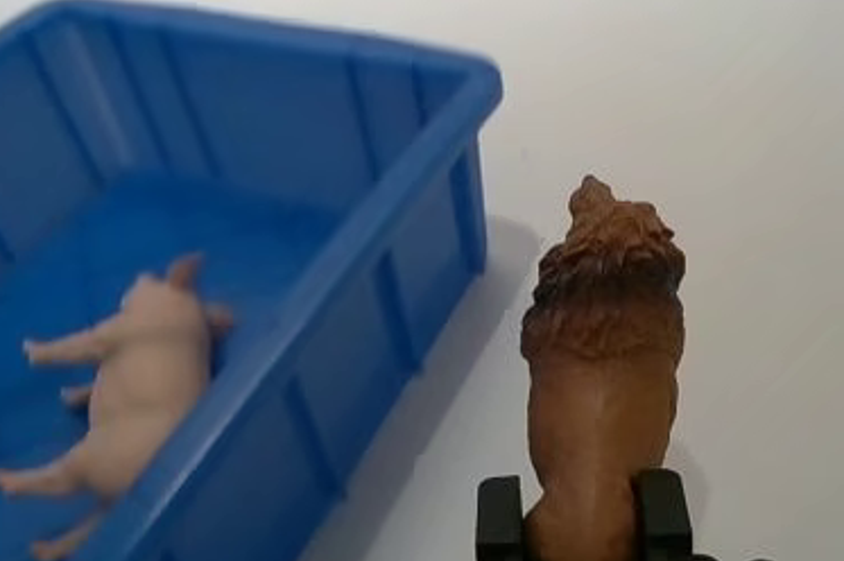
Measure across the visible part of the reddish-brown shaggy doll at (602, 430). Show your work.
Real span ~ 2.7 cm
Endpoints: (528, 430), (670, 430)
Apparent span = 670 - 528 = 142 px
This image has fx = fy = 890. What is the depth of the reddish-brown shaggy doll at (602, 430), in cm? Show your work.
Distance from the camera = focal length * real span / apparent span = 890 * 2.7 / 142 = 16.9 cm
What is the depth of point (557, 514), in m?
0.16
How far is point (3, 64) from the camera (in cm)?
29.9
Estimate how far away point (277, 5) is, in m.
0.47
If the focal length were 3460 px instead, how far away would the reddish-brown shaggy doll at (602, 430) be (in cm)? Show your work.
Distance from the camera = focal length * real span / apparent span = 3460 * 2.7 / 142 = 65.8 cm
